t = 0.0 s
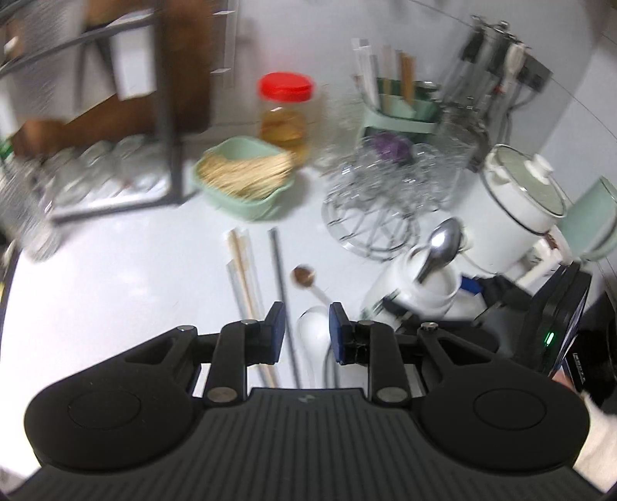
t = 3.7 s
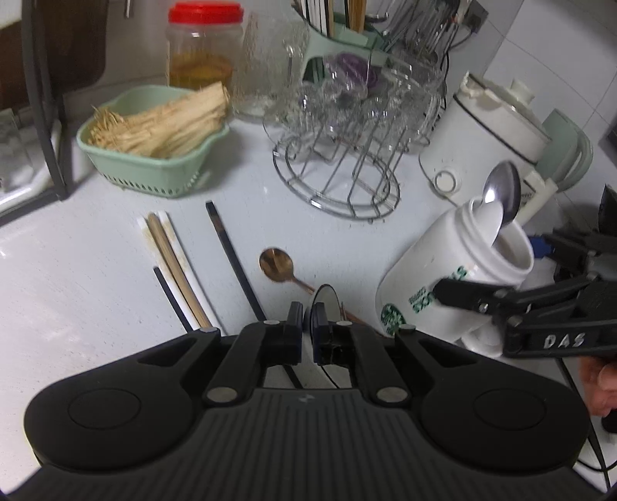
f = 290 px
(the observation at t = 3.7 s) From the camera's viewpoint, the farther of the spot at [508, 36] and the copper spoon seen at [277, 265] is the spot at [508, 36].
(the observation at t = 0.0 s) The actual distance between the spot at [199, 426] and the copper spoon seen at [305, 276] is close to 34.6cm.
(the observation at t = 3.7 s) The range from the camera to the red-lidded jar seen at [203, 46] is 25.5cm.
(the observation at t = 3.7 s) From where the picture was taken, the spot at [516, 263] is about 17.2cm away.
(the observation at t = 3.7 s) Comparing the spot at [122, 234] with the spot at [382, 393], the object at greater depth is the spot at [122, 234].
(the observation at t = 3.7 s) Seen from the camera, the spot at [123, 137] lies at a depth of 21.8cm.
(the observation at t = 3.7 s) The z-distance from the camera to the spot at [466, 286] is 15.5cm.
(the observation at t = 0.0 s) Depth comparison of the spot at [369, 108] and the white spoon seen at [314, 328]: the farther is the spot at [369, 108].
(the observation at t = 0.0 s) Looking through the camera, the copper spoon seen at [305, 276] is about 39.4cm away.
